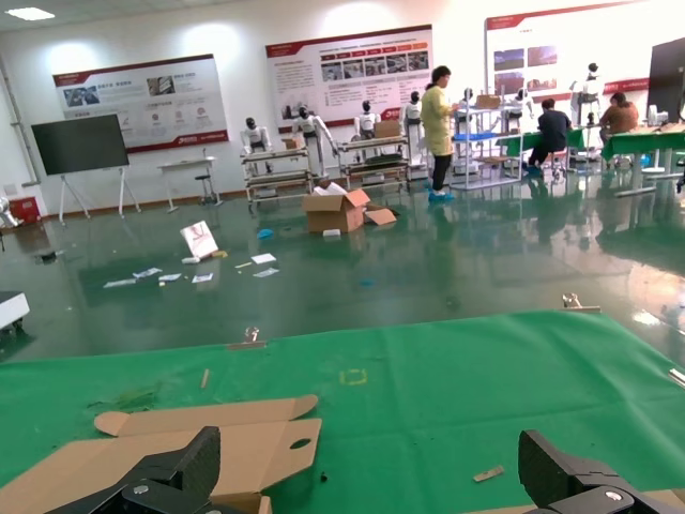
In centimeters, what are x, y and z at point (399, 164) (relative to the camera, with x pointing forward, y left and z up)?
(662.1, -86.6, 150.3)

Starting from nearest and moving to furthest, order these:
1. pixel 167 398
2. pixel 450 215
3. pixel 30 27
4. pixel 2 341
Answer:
pixel 167 398 → pixel 2 341 → pixel 450 215 → pixel 30 27

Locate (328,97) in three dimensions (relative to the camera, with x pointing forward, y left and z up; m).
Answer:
(6.611, 0.265, 2.553)

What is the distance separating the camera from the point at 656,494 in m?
0.38

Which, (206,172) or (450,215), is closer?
(450,215)

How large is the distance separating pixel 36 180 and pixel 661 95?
874.5 centimetres

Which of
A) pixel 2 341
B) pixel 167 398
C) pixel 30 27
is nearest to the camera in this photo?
pixel 167 398

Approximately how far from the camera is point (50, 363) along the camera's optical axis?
77.2cm

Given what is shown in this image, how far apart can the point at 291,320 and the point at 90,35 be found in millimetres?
5936

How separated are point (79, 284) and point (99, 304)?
751 mm

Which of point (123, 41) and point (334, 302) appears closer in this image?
point (334, 302)

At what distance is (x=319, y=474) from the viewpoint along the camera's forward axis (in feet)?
1.48

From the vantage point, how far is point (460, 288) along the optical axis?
3027 millimetres

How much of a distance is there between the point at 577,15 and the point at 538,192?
260.0cm

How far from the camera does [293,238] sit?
15.722 ft

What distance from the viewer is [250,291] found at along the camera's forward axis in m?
3.35

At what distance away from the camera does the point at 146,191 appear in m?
6.80

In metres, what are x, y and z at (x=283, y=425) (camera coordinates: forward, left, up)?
(0.527, 0.078, -0.209)

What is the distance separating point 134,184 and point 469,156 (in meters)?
5.29

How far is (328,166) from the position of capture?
7.12 m

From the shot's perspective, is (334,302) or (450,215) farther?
(450,215)

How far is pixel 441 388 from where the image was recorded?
0.57m

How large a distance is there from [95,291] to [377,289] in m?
2.48
